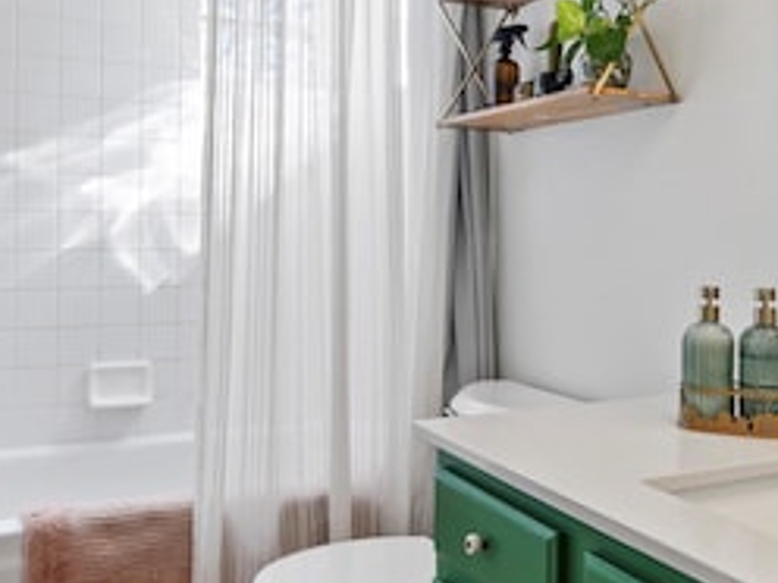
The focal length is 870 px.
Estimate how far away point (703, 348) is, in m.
1.39
